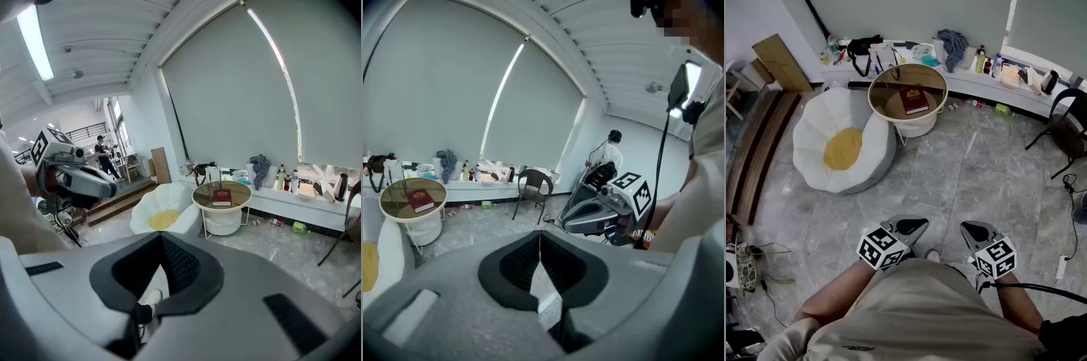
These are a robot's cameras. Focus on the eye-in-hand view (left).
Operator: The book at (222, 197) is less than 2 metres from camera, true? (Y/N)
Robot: Y
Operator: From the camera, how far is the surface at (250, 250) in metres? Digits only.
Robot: 0.90
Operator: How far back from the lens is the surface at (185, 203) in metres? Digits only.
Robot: 1.40
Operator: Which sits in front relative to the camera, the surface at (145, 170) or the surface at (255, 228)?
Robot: surface at (255, 228)
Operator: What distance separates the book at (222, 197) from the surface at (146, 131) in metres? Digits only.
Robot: 2.40
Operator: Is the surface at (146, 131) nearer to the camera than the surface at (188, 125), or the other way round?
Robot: surface at (188, 125)
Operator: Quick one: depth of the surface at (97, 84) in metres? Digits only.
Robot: 1.65
